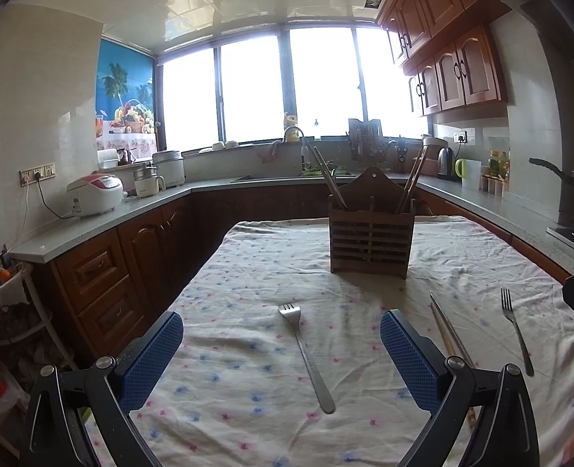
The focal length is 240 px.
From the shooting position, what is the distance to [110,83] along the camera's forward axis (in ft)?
4.141

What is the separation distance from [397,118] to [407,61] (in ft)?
2.029

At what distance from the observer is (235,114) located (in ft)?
6.658

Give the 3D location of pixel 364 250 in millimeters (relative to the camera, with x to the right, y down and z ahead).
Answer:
(132, 28, 396)

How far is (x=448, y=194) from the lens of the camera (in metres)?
0.870

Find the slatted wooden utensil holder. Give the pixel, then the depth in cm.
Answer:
[371,242], 38.6 cm

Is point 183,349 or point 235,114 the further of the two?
point 235,114

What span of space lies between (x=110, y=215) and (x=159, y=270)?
40.7cm

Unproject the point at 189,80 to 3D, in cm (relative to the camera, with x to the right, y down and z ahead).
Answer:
(-95.4, -154.5, 192.4)

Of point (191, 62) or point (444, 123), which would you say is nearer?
point (444, 123)

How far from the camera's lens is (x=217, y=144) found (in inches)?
78.15

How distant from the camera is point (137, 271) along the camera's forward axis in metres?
0.983

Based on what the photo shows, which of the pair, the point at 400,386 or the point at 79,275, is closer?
the point at 400,386

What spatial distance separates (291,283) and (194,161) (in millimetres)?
1970

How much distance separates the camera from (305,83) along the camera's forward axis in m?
1.867

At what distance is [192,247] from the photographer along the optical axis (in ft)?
5.061

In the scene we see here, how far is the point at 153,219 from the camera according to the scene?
1.133 meters

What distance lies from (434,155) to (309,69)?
4.276ft
